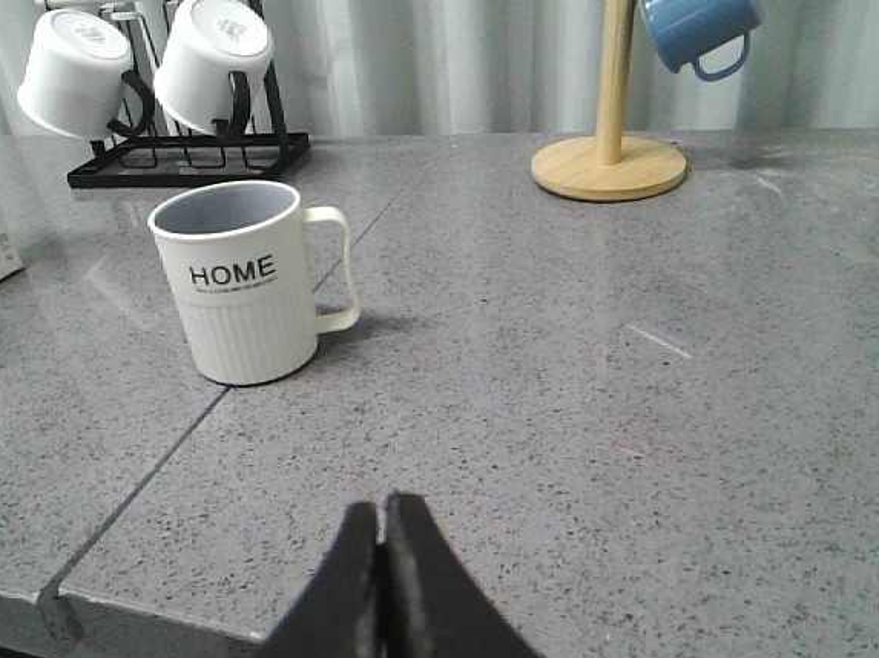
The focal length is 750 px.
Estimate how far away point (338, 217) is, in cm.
42.3
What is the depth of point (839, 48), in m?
0.687
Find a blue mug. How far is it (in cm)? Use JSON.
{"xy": [686, 29], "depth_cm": 55.1}
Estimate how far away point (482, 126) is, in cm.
80.2
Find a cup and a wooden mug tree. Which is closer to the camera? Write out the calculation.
Cup: at (232, 236), depth ≈ 38.1 cm
Wooden mug tree: at (608, 167), depth ≈ 63.4 cm
Comparison: 38.1 < 63.4
Answer: cup
